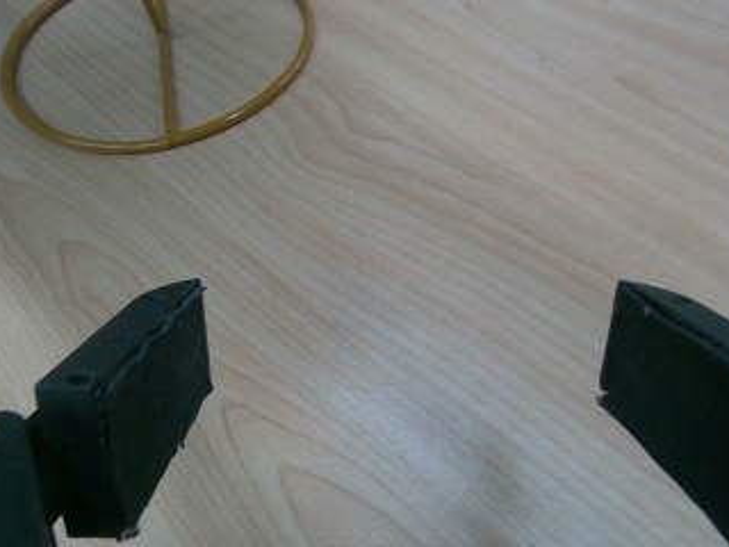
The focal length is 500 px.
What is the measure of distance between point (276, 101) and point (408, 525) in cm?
18.4

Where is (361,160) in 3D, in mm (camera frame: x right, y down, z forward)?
(-1, -47, 209)

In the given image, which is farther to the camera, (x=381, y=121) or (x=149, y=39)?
(x=149, y=39)

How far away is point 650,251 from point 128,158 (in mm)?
215

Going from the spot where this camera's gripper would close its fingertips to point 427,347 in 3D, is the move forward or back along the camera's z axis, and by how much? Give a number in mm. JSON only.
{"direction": "forward", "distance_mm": 54}

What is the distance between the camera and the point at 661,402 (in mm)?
80

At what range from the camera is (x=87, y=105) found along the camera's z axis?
0.232 meters

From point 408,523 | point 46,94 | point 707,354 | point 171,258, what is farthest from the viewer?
point 46,94

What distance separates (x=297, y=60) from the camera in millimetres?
238

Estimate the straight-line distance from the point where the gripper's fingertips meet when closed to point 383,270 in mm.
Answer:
70

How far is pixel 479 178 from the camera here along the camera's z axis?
0.202 m

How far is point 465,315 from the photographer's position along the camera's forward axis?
17.1cm

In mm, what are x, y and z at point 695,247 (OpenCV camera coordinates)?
(122, -10, 182)

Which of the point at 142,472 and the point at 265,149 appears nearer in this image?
the point at 142,472

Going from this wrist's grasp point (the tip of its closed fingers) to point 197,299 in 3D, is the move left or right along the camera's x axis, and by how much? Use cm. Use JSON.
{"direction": "left", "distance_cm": 3.9}

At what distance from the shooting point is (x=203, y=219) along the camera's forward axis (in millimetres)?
196

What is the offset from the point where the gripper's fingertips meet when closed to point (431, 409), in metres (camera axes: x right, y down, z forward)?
(0.013, 0.036, 0.043)

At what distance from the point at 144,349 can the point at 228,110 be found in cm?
17.9

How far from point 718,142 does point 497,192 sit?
0.099 m

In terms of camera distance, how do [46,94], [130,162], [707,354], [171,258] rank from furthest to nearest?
[46,94] → [130,162] → [171,258] → [707,354]

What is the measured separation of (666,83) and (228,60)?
0.683 feet

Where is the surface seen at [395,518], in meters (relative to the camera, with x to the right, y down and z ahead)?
(0.009, 0.069, 0.140)

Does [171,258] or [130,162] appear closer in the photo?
[171,258]

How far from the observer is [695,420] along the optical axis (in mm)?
74

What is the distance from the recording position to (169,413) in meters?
0.081

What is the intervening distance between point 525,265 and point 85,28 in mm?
261

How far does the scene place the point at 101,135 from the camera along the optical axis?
22.2cm
